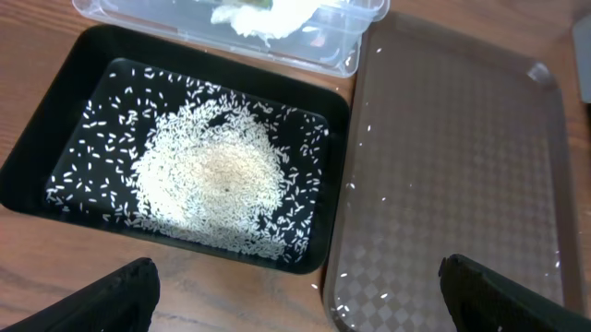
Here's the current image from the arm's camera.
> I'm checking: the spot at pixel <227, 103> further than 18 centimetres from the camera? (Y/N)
Y.
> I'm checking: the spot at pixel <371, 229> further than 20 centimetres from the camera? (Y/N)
Y.
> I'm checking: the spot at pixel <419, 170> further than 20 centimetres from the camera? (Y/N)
Y.
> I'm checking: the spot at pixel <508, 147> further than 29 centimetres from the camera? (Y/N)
Y.
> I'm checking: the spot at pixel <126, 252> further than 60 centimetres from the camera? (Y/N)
N.
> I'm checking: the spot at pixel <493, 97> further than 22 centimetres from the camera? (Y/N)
Y.
